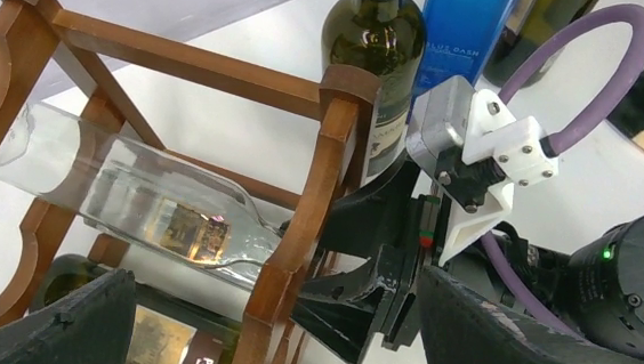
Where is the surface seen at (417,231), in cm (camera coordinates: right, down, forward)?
(4.6, 2.4, 24.6)

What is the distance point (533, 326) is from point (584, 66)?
0.54 meters

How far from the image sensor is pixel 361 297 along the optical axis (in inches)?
9.48

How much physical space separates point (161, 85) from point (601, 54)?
486 mm

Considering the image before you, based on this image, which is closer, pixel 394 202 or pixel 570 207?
pixel 394 202

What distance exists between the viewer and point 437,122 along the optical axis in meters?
0.21

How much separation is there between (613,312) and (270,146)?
1.268ft

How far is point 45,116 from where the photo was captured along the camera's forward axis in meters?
0.34

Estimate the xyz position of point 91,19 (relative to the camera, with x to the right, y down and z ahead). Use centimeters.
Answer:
(-14.0, -9.8, 29.4)

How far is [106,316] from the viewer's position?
0.12 metres

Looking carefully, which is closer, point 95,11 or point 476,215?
point 476,215

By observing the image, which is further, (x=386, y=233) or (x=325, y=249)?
(x=325, y=249)

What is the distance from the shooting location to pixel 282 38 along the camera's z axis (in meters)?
0.58

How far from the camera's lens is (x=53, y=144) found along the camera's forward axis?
33.5 centimetres

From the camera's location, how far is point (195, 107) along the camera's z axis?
55.3 cm

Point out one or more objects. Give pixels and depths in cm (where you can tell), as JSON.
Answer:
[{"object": "dark reddish-brown wine rack", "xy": [291, 271], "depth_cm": 22.8}, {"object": "clear glass wine bottle", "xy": [130, 208]}]

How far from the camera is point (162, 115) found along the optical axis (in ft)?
1.81

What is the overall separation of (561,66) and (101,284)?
22.13 inches
